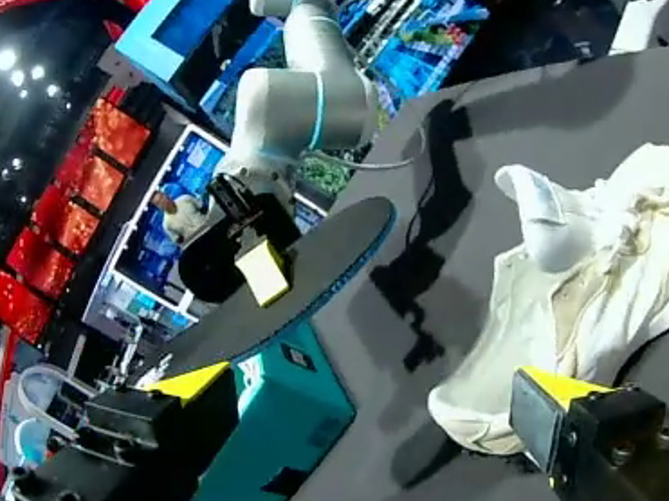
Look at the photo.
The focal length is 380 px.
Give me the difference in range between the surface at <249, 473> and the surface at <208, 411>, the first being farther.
About 14.5 inches further away.

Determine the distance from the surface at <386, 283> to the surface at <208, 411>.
Around 20.4 inches.

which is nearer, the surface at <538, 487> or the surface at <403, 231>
The nearer one is the surface at <538, 487>.

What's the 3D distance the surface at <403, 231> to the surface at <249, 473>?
Straight line: 17.9 inches.

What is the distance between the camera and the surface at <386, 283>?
Roughly 23.4 inches from the viewpoint.

